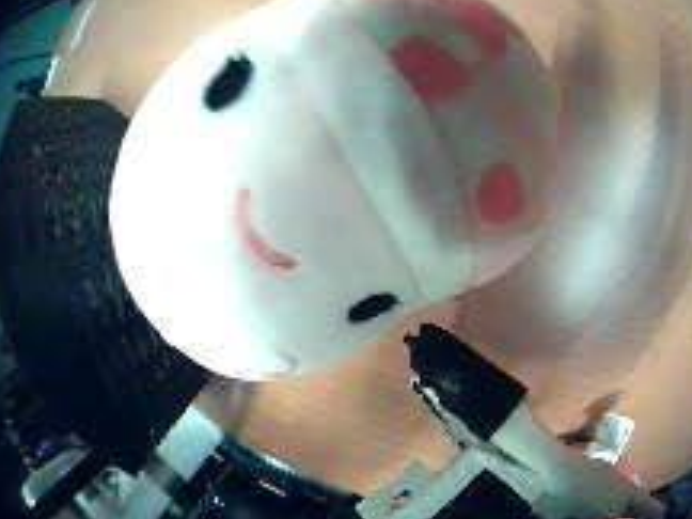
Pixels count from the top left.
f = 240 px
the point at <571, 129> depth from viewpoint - 7 centimeters
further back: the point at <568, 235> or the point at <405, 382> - the point at <405, 382>
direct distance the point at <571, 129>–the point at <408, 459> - 28 centimeters
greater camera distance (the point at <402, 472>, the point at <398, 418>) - the point at <402, 472>
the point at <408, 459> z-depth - 18 centimeters
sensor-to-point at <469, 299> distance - 12 centimeters
